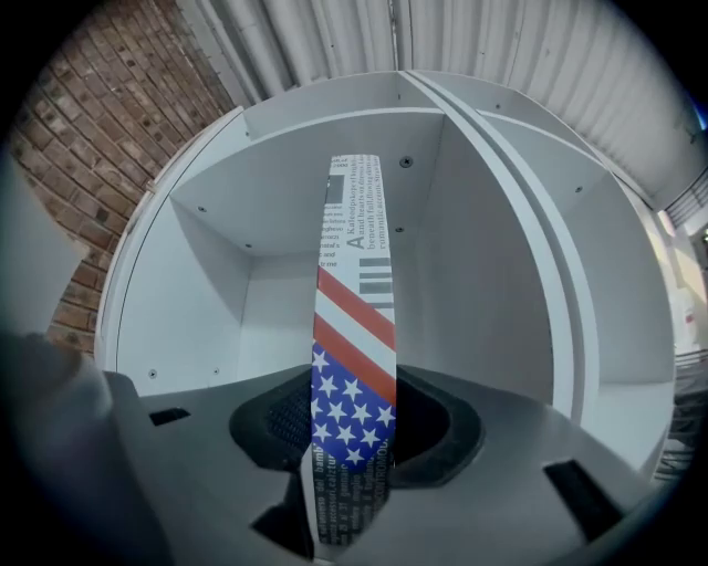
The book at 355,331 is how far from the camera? 0.077 m.
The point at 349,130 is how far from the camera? 0.120 m.
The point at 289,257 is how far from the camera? 0.345 m.
